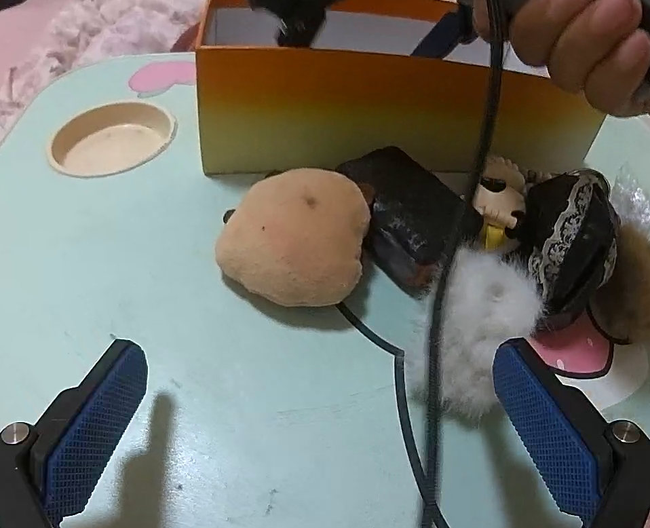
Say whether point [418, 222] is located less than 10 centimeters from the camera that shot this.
no
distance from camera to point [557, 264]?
approx. 13.7 centimeters
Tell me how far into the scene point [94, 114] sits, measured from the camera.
approx. 22.0 centimeters
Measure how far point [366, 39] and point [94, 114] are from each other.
approx. 19.2 centimeters
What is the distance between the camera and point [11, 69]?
approx. 48.0 centimeters
